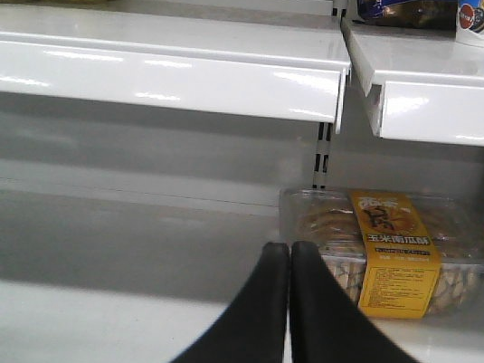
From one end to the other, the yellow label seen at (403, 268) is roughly 6.0 inches.
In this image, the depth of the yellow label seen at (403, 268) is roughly 17.4 inches.
